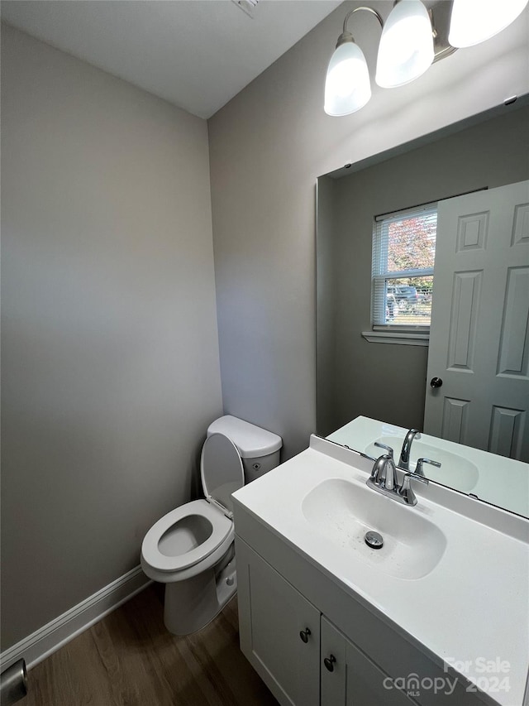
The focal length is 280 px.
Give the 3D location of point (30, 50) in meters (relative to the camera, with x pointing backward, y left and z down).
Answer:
(-1.04, 0.87, -1.12)

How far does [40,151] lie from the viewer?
1.09m

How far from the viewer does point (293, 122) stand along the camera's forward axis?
3.86 ft

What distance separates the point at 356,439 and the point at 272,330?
632 millimetres

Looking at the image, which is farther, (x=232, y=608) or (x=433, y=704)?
(x=232, y=608)

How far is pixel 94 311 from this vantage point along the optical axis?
4.14 ft

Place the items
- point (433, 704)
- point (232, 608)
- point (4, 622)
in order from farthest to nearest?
1. point (232, 608)
2. point (4, 622)
3. point (433, 704)

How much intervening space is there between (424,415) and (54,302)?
150cm

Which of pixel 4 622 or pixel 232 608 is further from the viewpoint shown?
pixel 232 608

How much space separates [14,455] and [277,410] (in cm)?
112

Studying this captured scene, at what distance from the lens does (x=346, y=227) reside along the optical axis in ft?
3.55

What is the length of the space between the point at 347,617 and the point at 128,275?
58.6 inches

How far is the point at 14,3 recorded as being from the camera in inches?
36.8

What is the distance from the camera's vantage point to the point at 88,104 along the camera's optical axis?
1.19 meters

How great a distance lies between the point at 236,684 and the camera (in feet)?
3.66

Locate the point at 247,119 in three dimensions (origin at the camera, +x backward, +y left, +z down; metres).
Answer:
(-1.35, 0.08, -1.13)

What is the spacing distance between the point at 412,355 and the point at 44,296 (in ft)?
4.71

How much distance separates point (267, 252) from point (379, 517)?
1.18 m

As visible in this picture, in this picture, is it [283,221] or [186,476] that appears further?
[186,476]

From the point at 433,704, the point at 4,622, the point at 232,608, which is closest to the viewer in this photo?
the point at 433,704

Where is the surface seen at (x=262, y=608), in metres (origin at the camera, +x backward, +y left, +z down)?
(-0.94, 0.01, 0.86)

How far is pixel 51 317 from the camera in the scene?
1.16 metres

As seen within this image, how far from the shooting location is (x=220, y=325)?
173 cm
